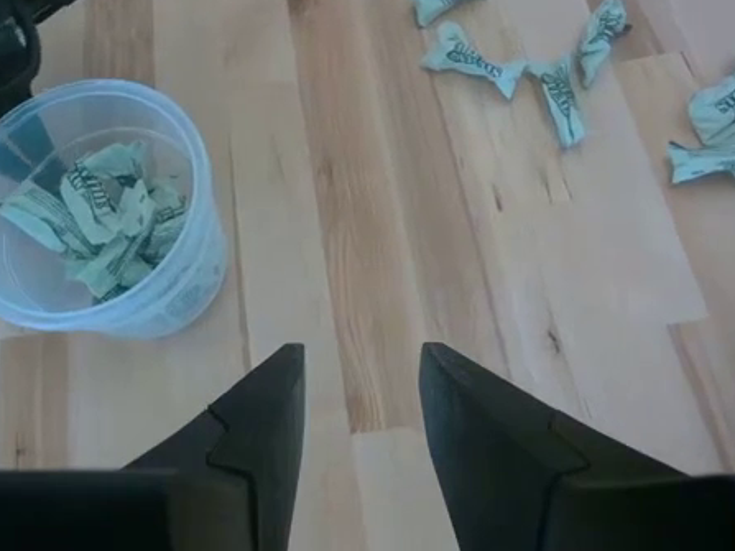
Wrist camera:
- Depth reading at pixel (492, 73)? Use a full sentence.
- The estimated depth of pixel (492, 73) from the camera is 30.1 cm.
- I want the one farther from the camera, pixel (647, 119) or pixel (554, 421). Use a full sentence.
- Of pixel (647, 119) and pixel (554, 421), the more distant from the viewpoint is pixel (647, 119).
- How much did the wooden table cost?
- Can't tell from the photo.
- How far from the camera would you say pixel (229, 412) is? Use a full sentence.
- The estimated depth of pixel (229, 412) from the camera is 7.2 cm.
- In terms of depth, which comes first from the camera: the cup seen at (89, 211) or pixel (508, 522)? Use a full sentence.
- Of the cup seen at (89, 211) and pixel (508, 522), the camera is closer to pixel (508, 522).
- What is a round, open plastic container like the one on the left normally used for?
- It is normally used for holding or storing small items.
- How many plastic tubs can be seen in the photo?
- There is one plastic tub.
